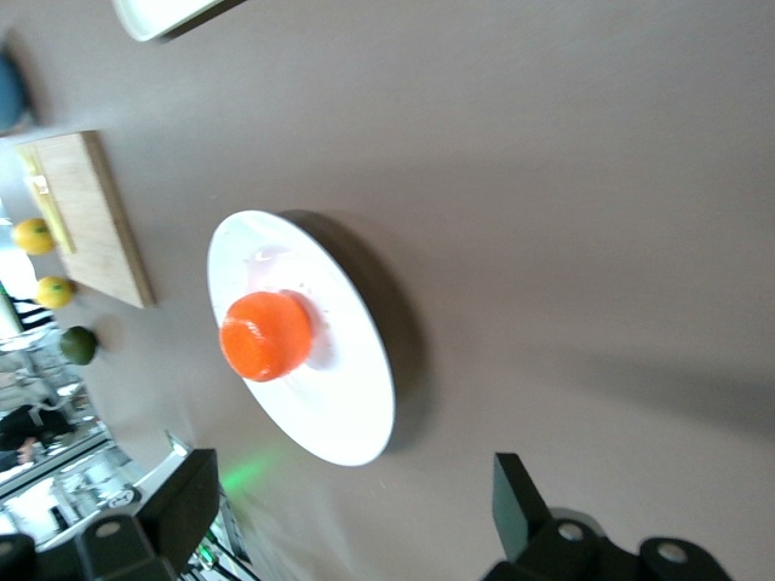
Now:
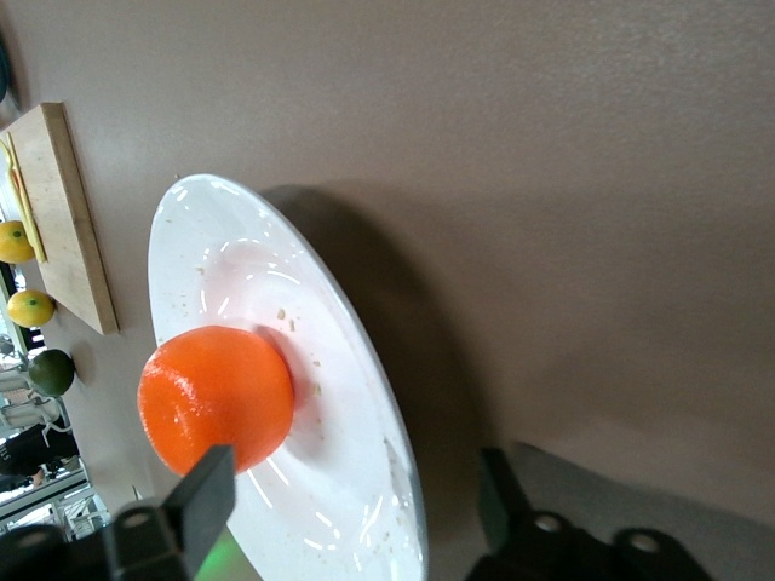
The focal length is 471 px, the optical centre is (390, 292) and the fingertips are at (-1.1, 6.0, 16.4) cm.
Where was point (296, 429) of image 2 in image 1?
[312, 351]
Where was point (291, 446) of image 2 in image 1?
[312, 362]
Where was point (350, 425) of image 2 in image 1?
[349, 345]
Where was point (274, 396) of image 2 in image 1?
[300, 331]
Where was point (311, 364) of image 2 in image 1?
[322, 312]
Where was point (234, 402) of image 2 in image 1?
[280, 335]
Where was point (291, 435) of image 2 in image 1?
[311, 355]
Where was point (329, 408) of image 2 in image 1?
[336, 337]
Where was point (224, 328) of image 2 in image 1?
[267, 294]
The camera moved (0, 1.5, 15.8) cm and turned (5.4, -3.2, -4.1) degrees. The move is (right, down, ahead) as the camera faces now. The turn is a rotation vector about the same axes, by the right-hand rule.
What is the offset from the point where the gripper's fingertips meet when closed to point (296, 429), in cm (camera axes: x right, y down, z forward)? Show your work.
Same point in image 1: (312, 351)
Lens distortion: small
Corrected for the turn = (312, 351) rotated by (-5.4, 3.2, 4.1) degrees = (332, 391)
Shift in y = 391 - 429 = -38 px
Pixels from centre = 391 - 292 = 99 px
Depth = (focal length * move down - pixels from centre * move ahead) / shift = (471 * 1.5 - 99 * 15.8) / (-38) = (706.5 - 1564.2) / (-38) = -857.7 / (-38) = 22.6 cm
Right of the camera = (x - centre x) * depth / focal length = (296 - 390) * 22.6 / 471 = -4.5 cm
Down from the camera = (y - centre y) * depth / focal length = (429 - 292) * 22.6 / 471 = 6.6 cm
From the fingertips = (right, down, depth) - fingertips = (-4.5, 6.6, 22.6) - (-1.1, 6.0, 16.4) = (-3.4, 0.6, 6.2) cm
Between the fingers? no
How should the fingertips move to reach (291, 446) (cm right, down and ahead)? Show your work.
Same point in image 1: (312, 362)
Lens distortion: small
Corrected for the turn = (312, 362) rotated by (-5.4, 3.2, 4.1) degrees = (331, 402)
Shift in y = 402 - 446 = -44 px
Pixels from centre = 402 - 292 = 110 px
Depth = (focal length * move down - pixels from centre * move ahead) / shift = (471 * 1.5 - 110 * 15.8) / (-44) = (706.5 - 1738) / (-44) = -1031.5 / (-44) = 23.4 cm
Right of the camera = (x - centre x) * depth / focal length = (291 - 390) * 23.4 / 471 = -4.9 cm
Down from the camera = (y - centre y) * depth / focal length = (446 - 292) * 23.4 / 471 = 7.7 cm
From the fingertips = (right, down, depth) - fingertips = (-4.9, 7.7, 23.4) - (-1.1, 6.0, 16.4) = (-3.8, 1.7, 7.0) cm
Between the fingers? no
